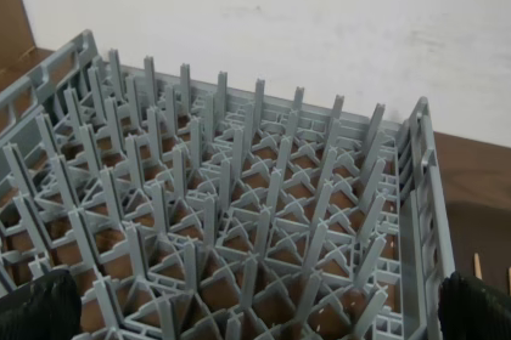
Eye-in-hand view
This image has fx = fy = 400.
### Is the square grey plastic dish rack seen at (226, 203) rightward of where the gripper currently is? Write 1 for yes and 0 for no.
0

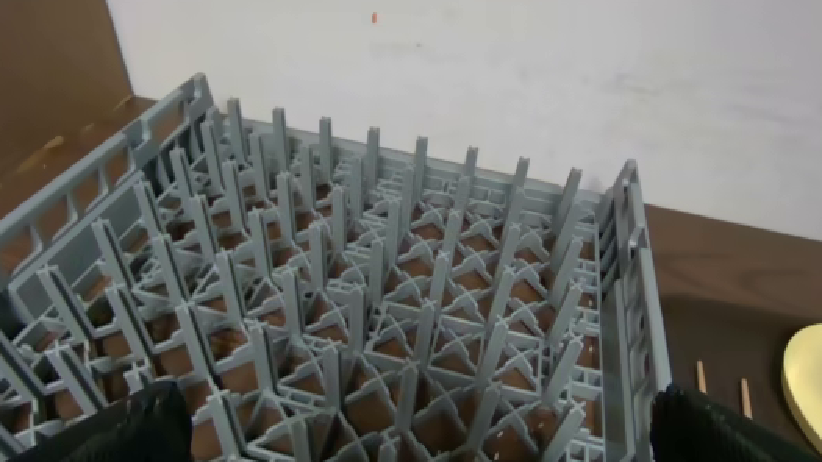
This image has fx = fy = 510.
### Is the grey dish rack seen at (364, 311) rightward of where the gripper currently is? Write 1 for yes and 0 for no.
0

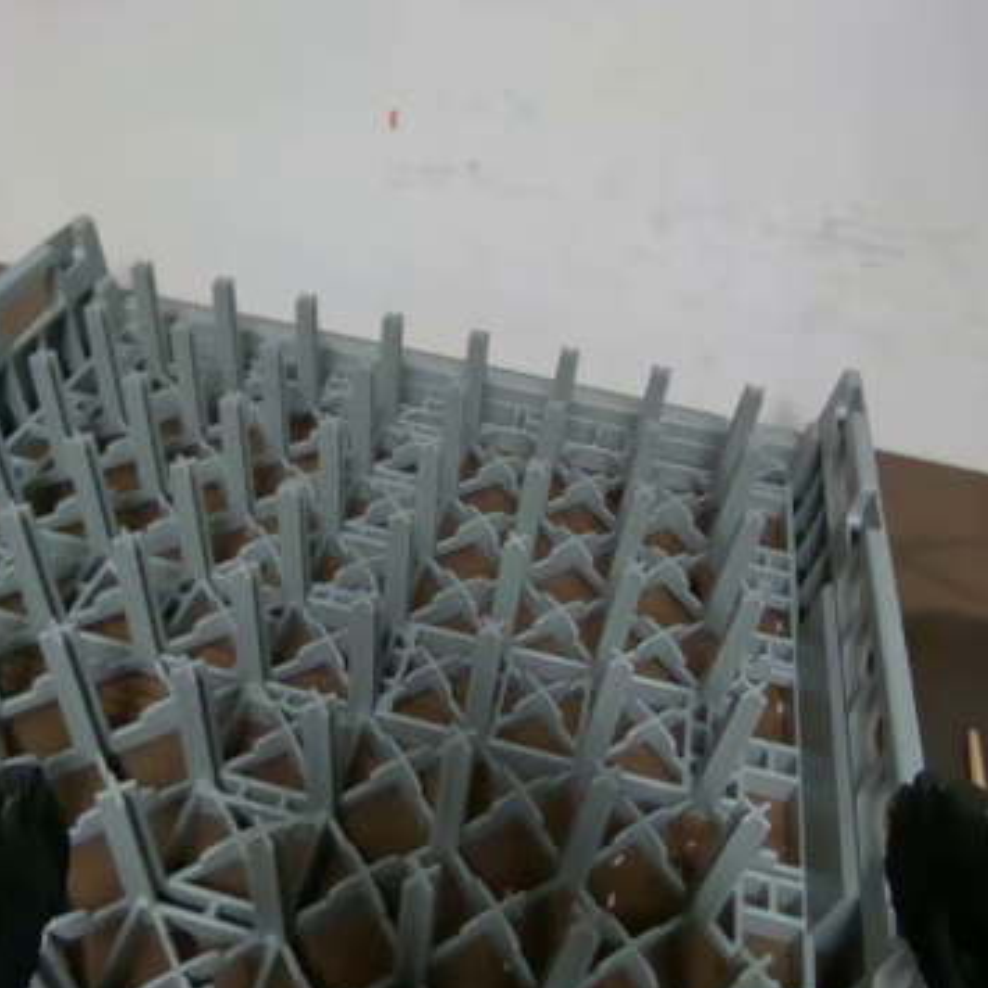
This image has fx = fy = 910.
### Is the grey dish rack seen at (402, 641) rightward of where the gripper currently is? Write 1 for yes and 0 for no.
0

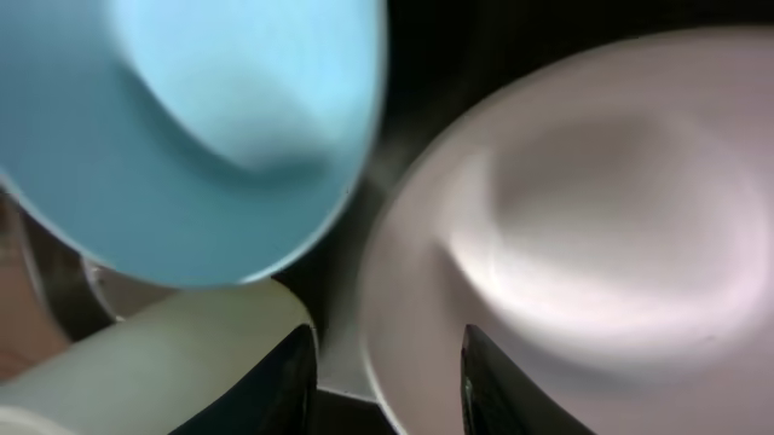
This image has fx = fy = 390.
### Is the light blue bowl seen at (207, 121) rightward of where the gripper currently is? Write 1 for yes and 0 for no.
0

